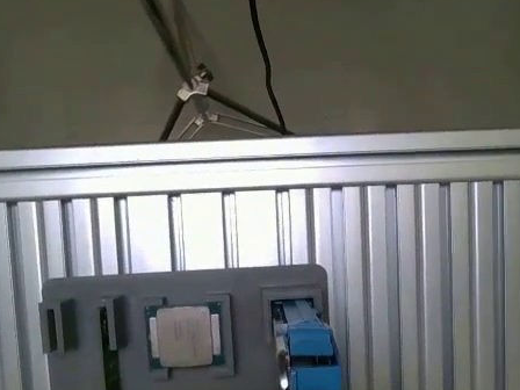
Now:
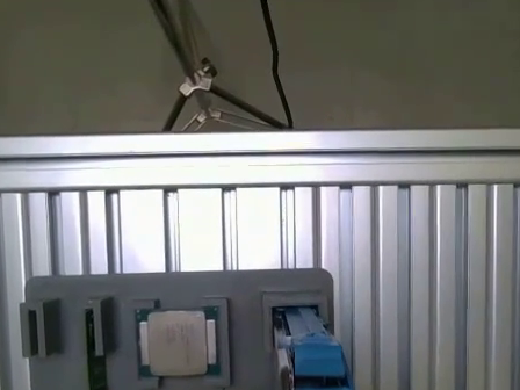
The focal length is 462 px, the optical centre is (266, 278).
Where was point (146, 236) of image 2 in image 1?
[153, 238]
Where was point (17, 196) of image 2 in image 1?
[33, 204]
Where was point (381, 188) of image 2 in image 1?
[369, 188]
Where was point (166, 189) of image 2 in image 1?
[170, 194]
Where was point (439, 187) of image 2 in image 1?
[423, 186]
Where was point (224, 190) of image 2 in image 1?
[224, 194]
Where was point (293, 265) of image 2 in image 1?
[289, 261]
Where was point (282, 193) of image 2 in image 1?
[278, 195]
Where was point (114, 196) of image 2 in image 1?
[122, 202]
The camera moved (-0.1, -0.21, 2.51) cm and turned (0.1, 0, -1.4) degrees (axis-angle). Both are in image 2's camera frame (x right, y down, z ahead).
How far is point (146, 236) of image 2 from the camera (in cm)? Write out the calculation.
In image 1: (153, 238)
Lens distortion: small
With the camera's turn undone = (153, 238) rotated by (-0.1, 0, 1.4) degrees = (154, 236)
Parallax in x = 154 - 146 = 8 px, too small to triangulate
Estimated depth: about 31.6 cm
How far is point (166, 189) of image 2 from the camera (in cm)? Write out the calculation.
In image 1: (170, 194)
Lens distortion: small
With the camera's turn undone = (170, 194) rotated by (-0.1, 0, 1.4) degrees = (172, 193)
Parallax in x = 172 - 166 = 6 px, too small to triangulate
Estimated depth: about 31.6 cm
